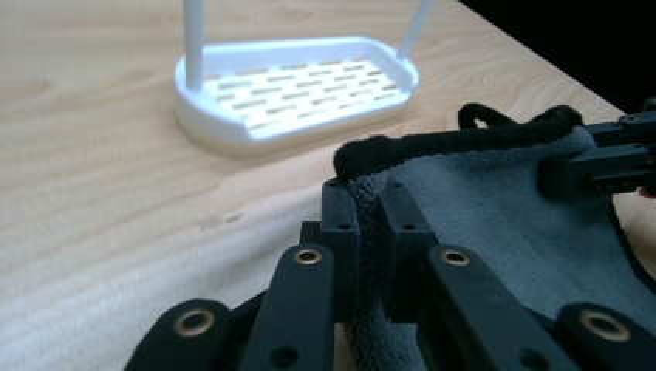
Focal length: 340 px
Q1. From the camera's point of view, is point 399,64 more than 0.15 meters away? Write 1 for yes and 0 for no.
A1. 1

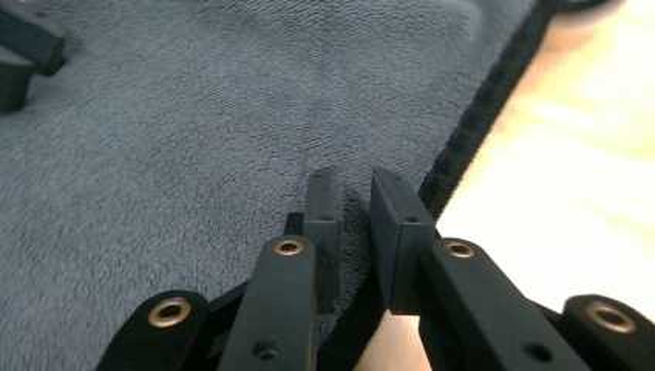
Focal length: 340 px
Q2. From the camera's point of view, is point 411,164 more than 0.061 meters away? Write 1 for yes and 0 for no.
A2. 1

